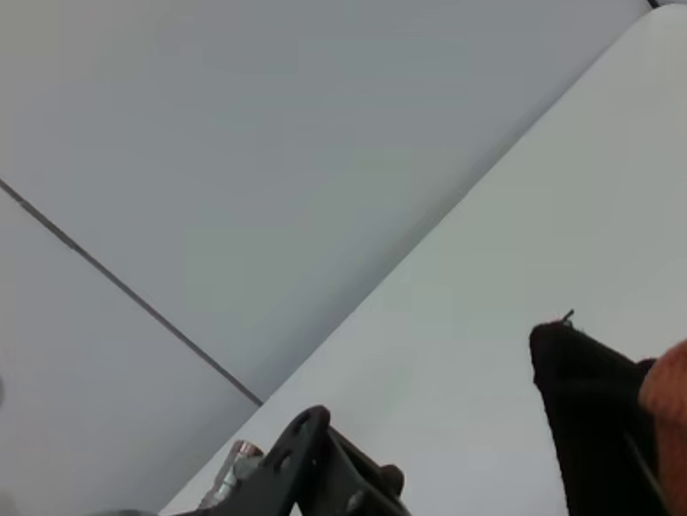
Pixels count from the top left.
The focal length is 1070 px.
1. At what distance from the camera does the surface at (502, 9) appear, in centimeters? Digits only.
74.5
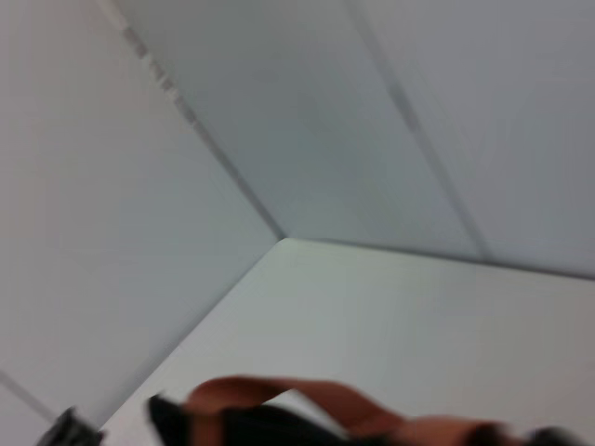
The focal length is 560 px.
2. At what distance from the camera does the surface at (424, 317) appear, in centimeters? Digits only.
56.0
